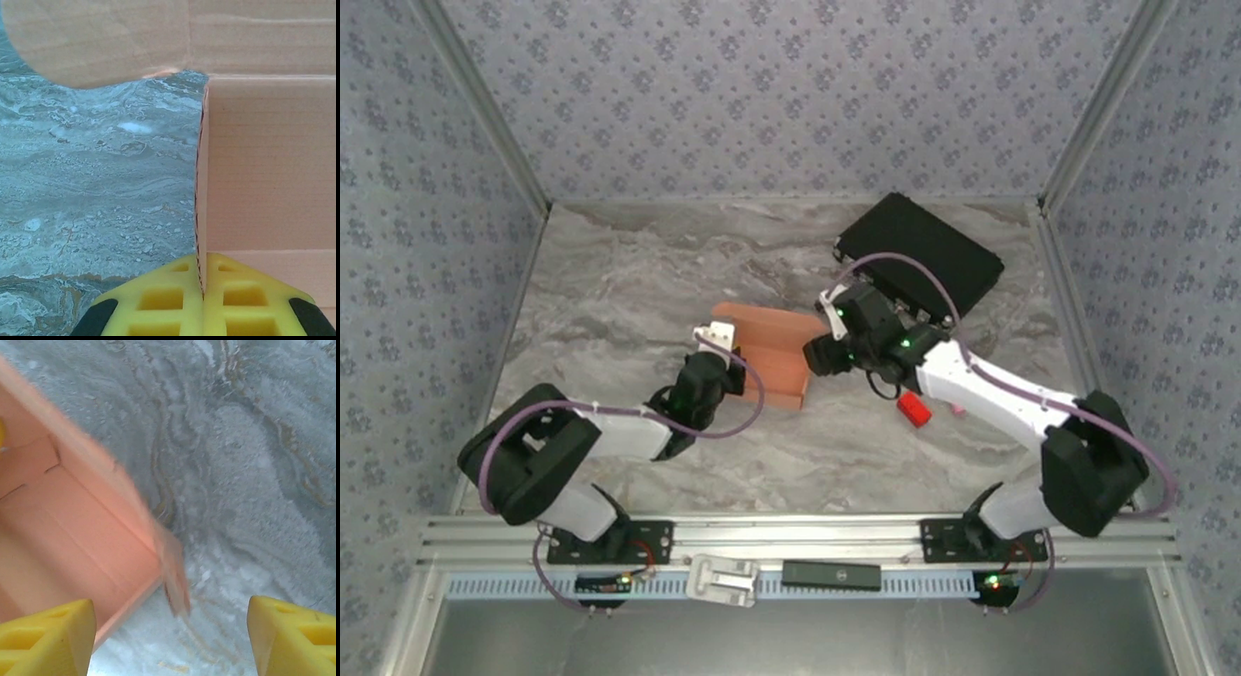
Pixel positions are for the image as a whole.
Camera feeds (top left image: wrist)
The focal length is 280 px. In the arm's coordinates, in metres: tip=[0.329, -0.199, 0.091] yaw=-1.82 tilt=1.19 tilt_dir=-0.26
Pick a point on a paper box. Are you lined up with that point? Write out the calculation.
Paper box: at (306, 161)
Going straight down, the gripper lands at: (195, 326)
Gap right in the image: about 0.034 m
Gap up in the image: about 0.027 m
Image right, in the arm's axes = (cos(yaw), sin(yaw)) = (cos(-1.82), sin(-1.82)) = (-0.247, -0.969)
Image up, in the arm's axes = (-sin(yaw), cos(yaw)) = (0.969, -0.247)
Move = gap right * image right + gap up * image up = 0.034 * (-0.247, -0.969) + 0.027 * (0.969, -0.247) = (0.018, -0.040) m
New position = tip + move = (0.329, -0.199) + (0.018, -0.040) = (0.347, -0.239) m
Length of the move = sqrt(0.018^2 + (-0.040)^2) = 0.044 m
Lined up (within 0.02 m)? 0.044 >= 0.02, so no
